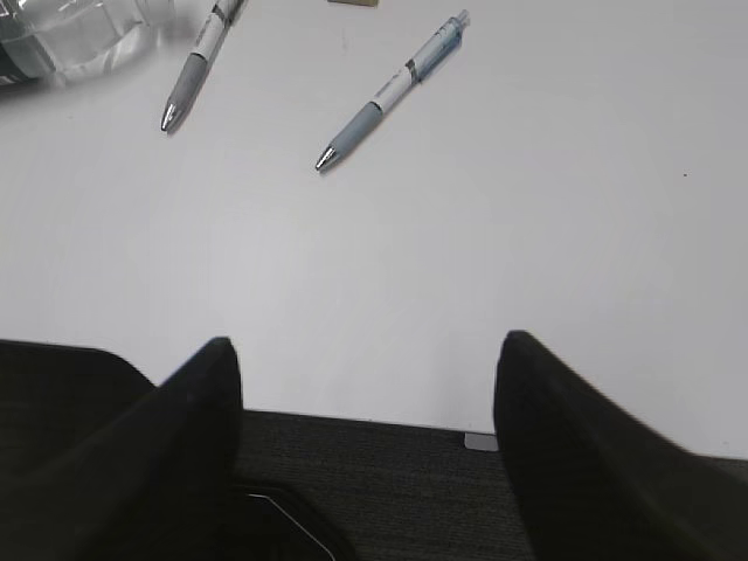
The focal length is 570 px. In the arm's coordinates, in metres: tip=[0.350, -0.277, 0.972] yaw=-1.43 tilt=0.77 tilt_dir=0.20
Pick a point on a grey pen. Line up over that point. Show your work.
Grey pen: at (448, 37)
Where the gripper would land: (385, 428)
Gap right in the image: about 0.046 m
Gap up in the image: about 0.237 m
Image right, in the arm's axes = (cos(yaw), sin(yaw)) = (cos(-1.43), sin(-1.43)) = (0.140, -0.990)
Image up, in the arm's axes = (-sin(yaw), cos(yaw)) = (0.990, 0.140)
Move = gap right * image right + gap up * image up = 0.046 * (0.140, -0.990) + 0.237 * (0.990, 0.140) = (0.241, -0.012) m
Goal = tip + move = (0.350, -0.277) + (0.241, -0.012) = (0.591, -0.289) m
Distance to move = sqrt(0.241^2 + (-0.012)^2) = 0.241 m
Lined up to begin with (within 0.02 m)? 0.241 >= 0.02, so no
